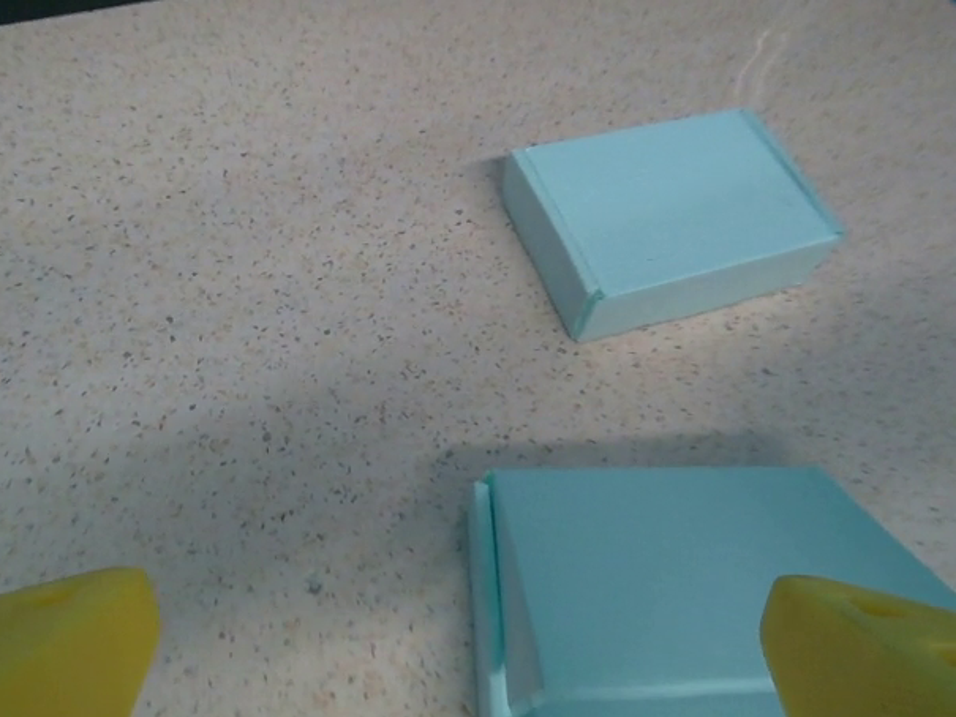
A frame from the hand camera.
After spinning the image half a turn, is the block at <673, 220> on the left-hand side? yes
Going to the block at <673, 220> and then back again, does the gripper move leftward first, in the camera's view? no
